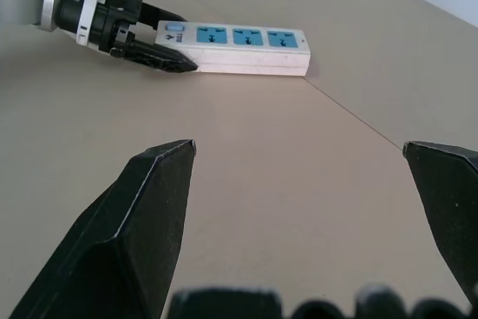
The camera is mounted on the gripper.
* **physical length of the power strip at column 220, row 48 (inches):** 6.4
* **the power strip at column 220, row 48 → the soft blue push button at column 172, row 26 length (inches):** 2.5
